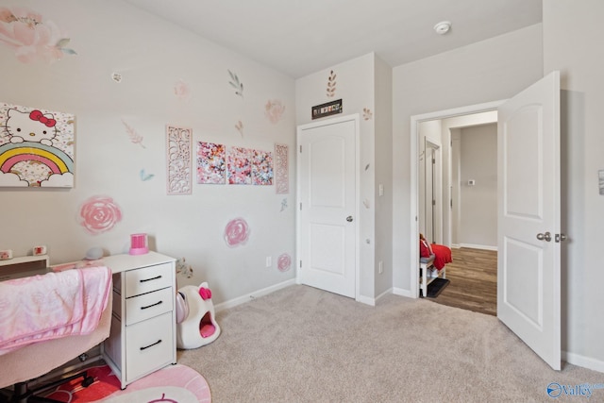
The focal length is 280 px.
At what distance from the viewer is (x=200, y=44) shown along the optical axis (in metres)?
2.61

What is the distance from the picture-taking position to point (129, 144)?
217 cm

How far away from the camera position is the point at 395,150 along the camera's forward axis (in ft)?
10.7

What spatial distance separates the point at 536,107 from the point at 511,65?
2.64 feet

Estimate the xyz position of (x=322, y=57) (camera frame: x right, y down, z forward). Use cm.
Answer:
(22, -154, 302)

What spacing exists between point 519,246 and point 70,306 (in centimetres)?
297

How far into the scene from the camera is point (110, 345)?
1.89 metres

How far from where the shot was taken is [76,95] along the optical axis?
1925 mm

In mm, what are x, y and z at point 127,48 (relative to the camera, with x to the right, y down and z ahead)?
(-1323, -1162, 2154)

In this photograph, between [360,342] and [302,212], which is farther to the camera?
[302,212]

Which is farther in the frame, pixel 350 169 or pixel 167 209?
pixel 350 169

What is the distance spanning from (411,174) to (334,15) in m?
1.75

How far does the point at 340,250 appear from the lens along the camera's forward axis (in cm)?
326

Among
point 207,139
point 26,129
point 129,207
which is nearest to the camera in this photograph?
point 26,129

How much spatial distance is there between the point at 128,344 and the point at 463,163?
21.4 feet

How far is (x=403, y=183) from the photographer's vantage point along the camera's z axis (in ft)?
10.5

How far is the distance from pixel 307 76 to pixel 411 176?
1.74 m

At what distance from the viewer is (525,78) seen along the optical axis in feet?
8.16

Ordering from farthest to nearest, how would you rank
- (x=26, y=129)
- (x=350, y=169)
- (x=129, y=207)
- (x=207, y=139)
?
(x=350, y=169) > (x=207, y=139) > (x=129, y=207) > (x=26, y=129)

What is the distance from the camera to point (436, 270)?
11.7ft

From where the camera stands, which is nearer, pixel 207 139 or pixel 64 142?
pixel 64 142

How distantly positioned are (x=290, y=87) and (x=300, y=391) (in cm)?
315

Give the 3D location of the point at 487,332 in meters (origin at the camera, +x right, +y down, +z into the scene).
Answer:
(1.55, 1.10, 2.38)
